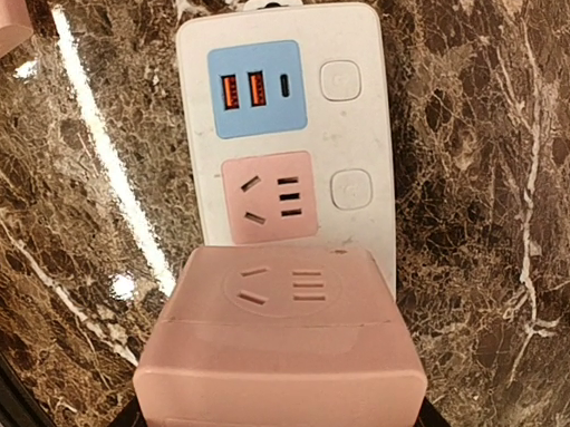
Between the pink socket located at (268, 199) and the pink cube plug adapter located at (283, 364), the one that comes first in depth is the pink cube plug adapter.
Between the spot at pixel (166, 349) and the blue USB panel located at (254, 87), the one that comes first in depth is the spot at pixel (166, 349).
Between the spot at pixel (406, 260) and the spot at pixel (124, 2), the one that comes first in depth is the spot at pixel (124, 2).
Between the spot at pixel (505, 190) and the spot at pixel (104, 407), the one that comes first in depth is the spot at pixel (104, 407).
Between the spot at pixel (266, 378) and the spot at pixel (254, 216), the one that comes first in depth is the spot at pixel (266, 378).
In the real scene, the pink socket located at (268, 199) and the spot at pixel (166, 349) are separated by 8.3 cm, point to point.
